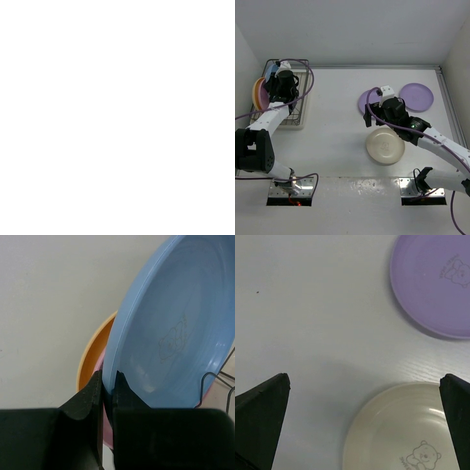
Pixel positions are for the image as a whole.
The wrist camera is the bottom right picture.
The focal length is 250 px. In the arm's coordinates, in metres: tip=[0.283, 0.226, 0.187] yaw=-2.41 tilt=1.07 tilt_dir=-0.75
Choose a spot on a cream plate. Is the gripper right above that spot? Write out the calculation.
Cream plate: at (409, 442)
Spot straight below the gripper: (389, 388)
Error right in the picture ≈ 0.022 m
Error up in the picture ≈ -0.070 m
Picture right, in the arm's axes = (cos(yaw), sin(yaw)) = (cos(-2.41), sin(-2.41)) = (-0.744, -0.668)
Picture up, in the arm's axes = (-sin(yaw), cos(yaw)) = (0.668, -0.744)
Move = error right · picture right + error up · picture up = 0.022 · (-0.744, -0.668) + (-0.070) · (0.668, -0.744) = (-0.063, 0.037) m
New position = tip + move = (0.283, 0.226) + (-0.063, 0.037) = (0.220, 0.263) m
Distance to move = √((-0.063)² + 0.037²) = 0.073 m
Lined up (within 0.02 m)? 0.073 ≥ 0.02, so no
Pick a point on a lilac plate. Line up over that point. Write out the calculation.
Lilac plate: at (466, 268)
Spot straight below the gripper: (389, 388)
Error right in the picture ≈ 0.114 m
Error up in the picture ≈ 0.164 m
Picture right, in the arm's axes = (cos(yaw), sin(yaw)) = (cos(-2.41), sin(-2.41)) = (-0.744, -0.668)
Picture up, in the arm's axes = (-sin(yaw), cos(yaw)) = (0.668, -0.744)
Move = error right · picture right + error up · picture up = 0.114 · (-0.744, -0.668) + 0.164 · (0.668, -0.744) = (0.025, -0.198) m
New position = tip + move = (0.283, 0.226) + (0.025, -0.198) = (0.308, 0.028) m
Distance to move = √(0.025² + (-0.198)²) = 0.200 m
Lined up before moving (within 0.02 m)? 0.200 ≥ 0.02, so no
